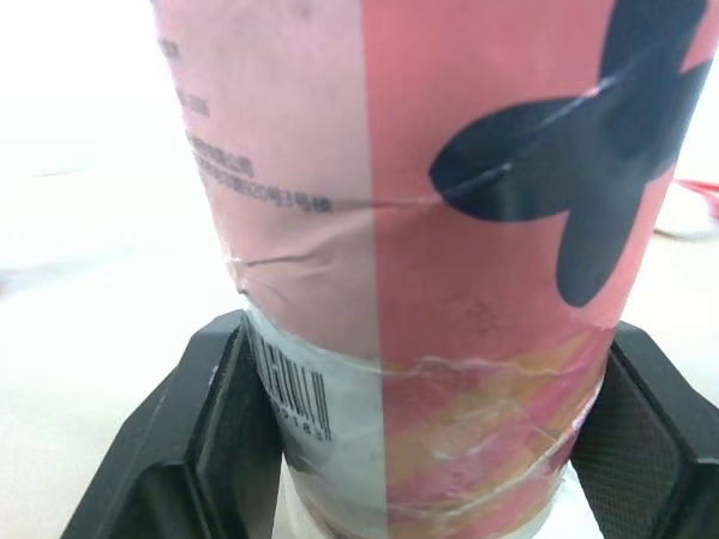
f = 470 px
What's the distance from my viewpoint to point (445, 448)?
about 5.7 cm
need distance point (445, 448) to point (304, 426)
about 1.9 cm
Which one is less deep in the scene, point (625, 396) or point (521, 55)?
point (521, 55)
